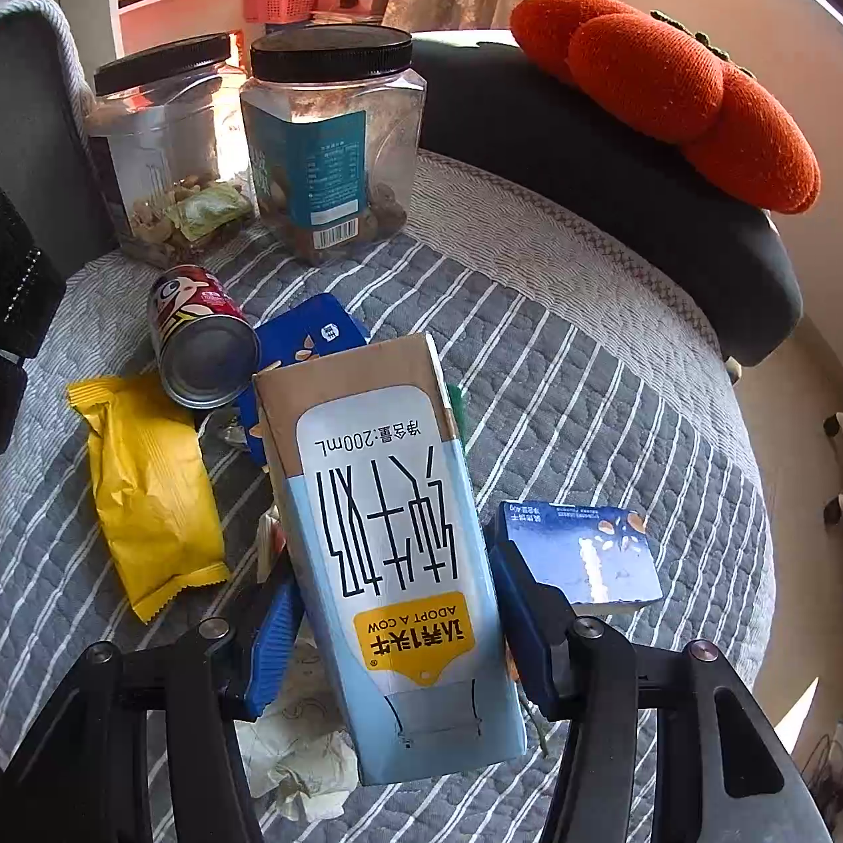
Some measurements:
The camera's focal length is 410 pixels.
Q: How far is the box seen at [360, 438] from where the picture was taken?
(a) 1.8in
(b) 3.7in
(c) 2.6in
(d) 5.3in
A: b
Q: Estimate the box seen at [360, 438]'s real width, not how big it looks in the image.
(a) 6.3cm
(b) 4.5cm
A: b
